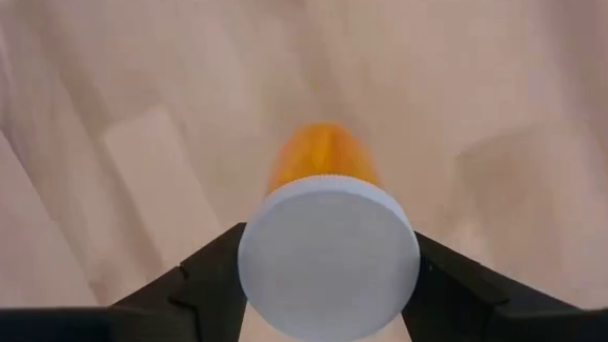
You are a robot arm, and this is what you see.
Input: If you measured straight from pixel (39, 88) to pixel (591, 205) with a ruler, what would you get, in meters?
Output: Roughly 0.313 m
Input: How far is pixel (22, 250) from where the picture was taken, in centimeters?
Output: Roughly 19.6 cm
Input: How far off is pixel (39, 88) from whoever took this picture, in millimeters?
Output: Roughly 180 mm
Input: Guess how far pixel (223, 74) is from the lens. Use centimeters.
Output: Roughly 18.0 cm
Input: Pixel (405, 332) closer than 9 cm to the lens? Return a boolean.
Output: False
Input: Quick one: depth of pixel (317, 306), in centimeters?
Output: Roughly 8.1 cm
